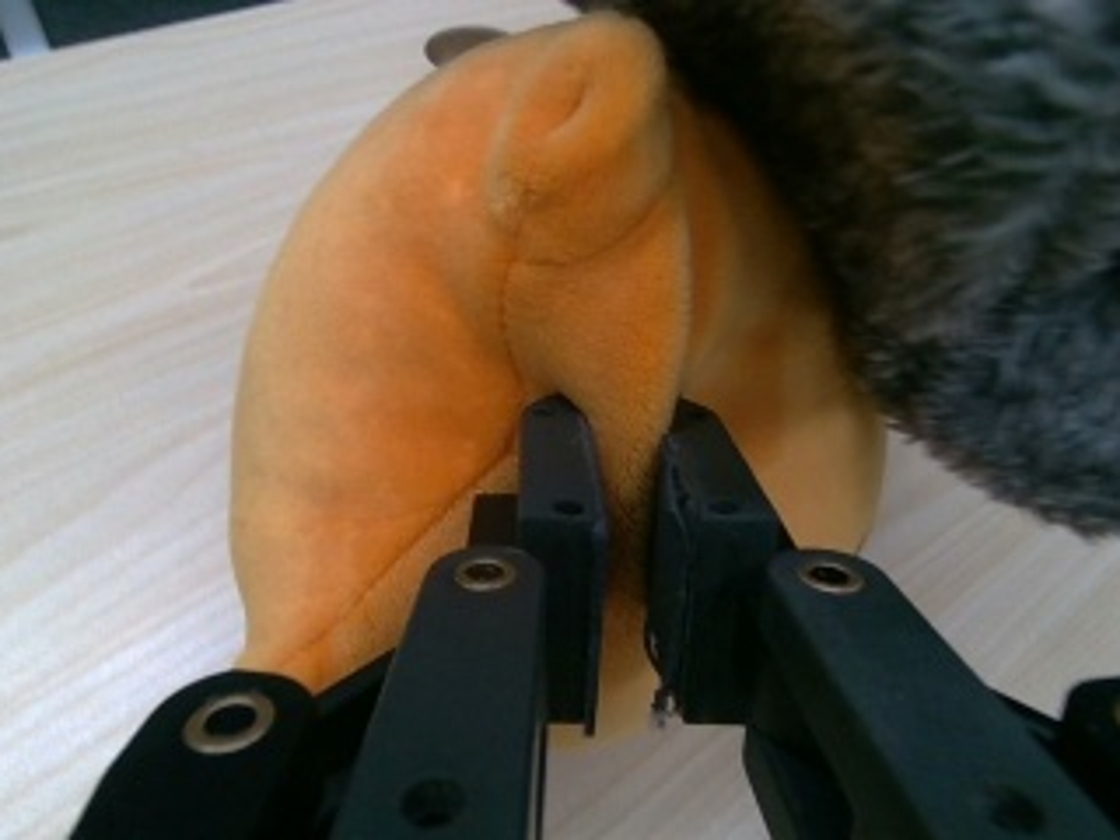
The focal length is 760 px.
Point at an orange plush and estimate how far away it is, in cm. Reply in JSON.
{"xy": [540, 246], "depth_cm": 9.2}
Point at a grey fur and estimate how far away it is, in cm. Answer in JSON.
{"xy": [995, 145], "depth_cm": 9.0}
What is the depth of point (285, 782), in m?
0.055
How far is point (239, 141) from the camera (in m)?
0.303
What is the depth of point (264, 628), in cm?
12.2
